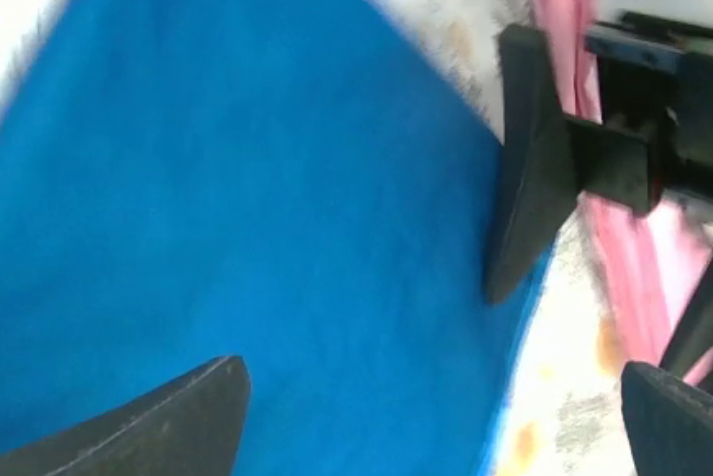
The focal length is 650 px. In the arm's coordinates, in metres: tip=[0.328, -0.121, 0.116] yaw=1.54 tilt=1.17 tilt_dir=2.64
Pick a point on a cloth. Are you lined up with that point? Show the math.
Cloth: at (194, 187)
Going straight down, the gripper lands at: (230, 365)
Offset right in the picture ≈ -0.016 m
Offset up in the picture ≈ 0.056 m
Picture right, in the arm's axes = (cos(yaw), sin(yaw)) = (cos(1.54), sin(1.54)) = (0.031, 1.000)
Picture up, in the arm's axes = (-sin(yaw), cos(yaw)) = (-1.000, 0.031)
Move = offset right × picture right + offset up × picture up = -0.016 × (0.031, 1.000) + 0.056 × (-1.000, 0.031) = (-0.056, -0.014) m
Goal = tip + move = (0.328, -0.121) + (-0.056, -0.014) = (0.272, -0.135) m
Length of the move = √((-0.056)² + (-0.014)²) = 0.058 m
Lined up (within 0.02 m)? 0.058 ≥ 0.02, so no
